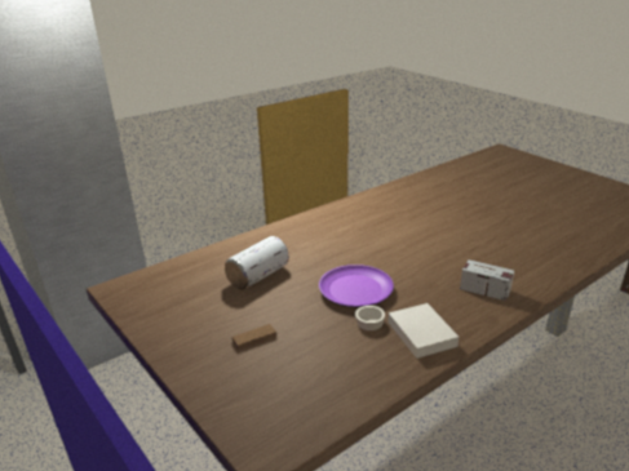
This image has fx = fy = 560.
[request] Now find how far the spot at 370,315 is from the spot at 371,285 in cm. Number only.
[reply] 10
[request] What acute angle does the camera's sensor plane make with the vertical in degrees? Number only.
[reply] 28
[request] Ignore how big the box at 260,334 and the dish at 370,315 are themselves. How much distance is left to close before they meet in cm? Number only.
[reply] 14
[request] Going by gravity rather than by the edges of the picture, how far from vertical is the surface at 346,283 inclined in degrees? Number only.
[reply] 89
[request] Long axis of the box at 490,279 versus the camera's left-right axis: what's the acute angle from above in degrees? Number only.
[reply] 29
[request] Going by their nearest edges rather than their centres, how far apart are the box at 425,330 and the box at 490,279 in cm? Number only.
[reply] 11
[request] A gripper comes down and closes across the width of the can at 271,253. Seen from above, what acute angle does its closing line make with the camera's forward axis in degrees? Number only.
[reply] 49
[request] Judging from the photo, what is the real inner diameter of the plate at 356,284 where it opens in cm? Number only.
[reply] 14
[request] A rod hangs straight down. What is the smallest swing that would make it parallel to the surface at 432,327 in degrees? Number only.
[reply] 90
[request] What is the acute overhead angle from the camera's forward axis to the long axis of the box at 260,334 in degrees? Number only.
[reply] 63
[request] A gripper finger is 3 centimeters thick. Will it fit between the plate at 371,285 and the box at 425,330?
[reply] Yes.
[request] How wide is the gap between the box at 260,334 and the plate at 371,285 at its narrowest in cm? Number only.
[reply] 12
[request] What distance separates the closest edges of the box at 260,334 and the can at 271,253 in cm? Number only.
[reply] 12
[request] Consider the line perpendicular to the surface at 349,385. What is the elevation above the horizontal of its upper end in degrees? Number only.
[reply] 90
